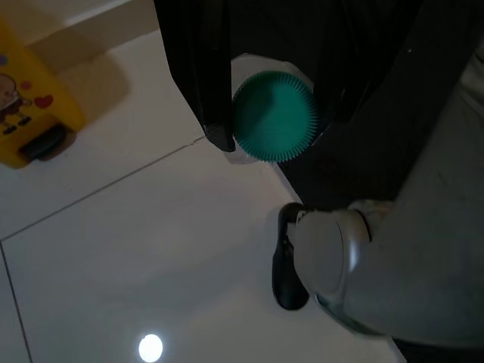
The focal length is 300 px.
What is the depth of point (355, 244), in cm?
22.9
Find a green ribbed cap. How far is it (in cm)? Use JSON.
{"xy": [274, 116], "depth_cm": 9.5}
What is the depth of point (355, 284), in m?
0.22
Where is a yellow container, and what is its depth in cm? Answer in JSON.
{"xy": [30, 114], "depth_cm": 53.9}
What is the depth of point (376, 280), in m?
0.20
